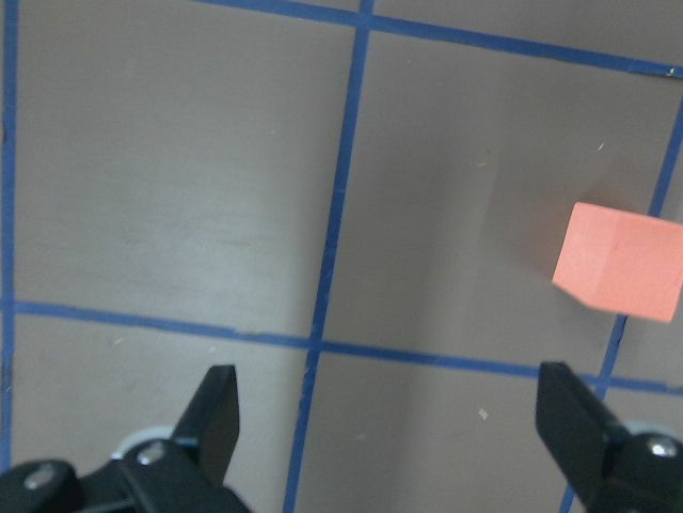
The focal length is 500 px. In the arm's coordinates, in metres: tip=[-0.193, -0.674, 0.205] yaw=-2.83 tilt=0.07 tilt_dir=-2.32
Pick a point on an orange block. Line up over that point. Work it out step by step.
Orange block: at (620, 264)
Where the gripper would land: (355, 254)
Offset right in the image ~ 0.170 m
Offset up in the image ~ 0.000 m
Image right, in the arm's axes = (cos(yaw), sin(yaw)) = (cos(-2.83), sin(-2.83)) = (-0.952, -0.307)
Image up, in the arm's axes = (-sin(yaw), cos(yaw)) = (0.307, -0.952)
Move = offset right * image right + offset up * image up = 0.170 * (-0.952, -0.307) + 0.000 * (0.307, -0.952) = (-0.162, -0.052) m
Target = tip + move = (-0.193, -0.674) + (-0.162, -0.052) = (-0.355, -0.726) m
Length of the move = sqrt((-0.162)**2 + (-0.052)**2) = 0.170 m
Already lined up (within 0.02 m)? 0.170 >= 0.02, so no
